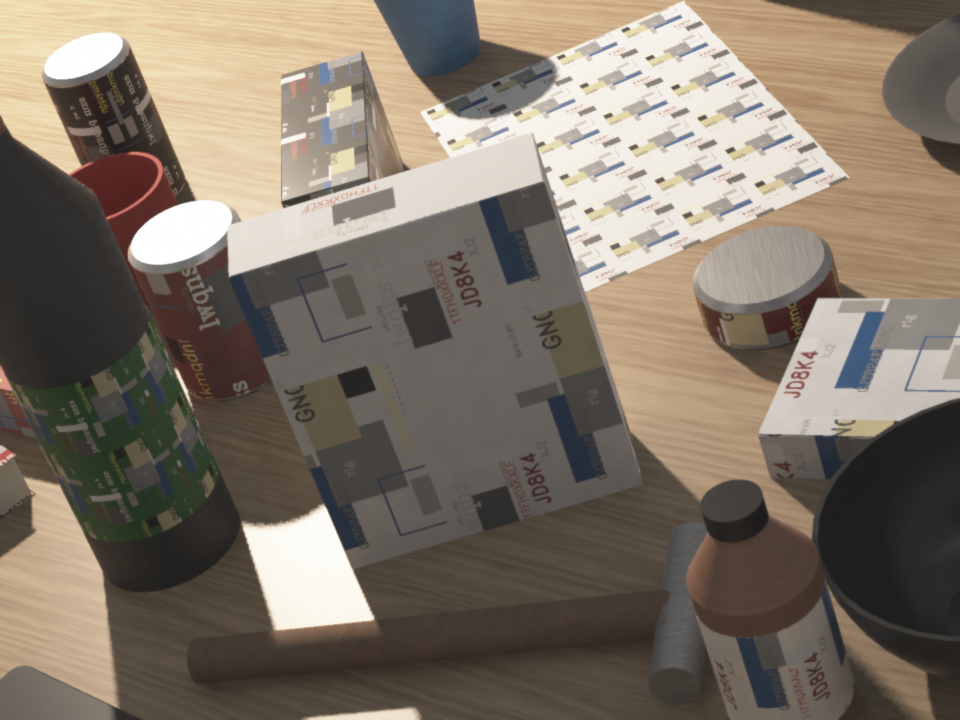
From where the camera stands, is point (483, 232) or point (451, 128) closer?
point (483, 232)

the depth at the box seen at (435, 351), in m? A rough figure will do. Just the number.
1.4

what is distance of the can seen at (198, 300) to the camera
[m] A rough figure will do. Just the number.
1.6

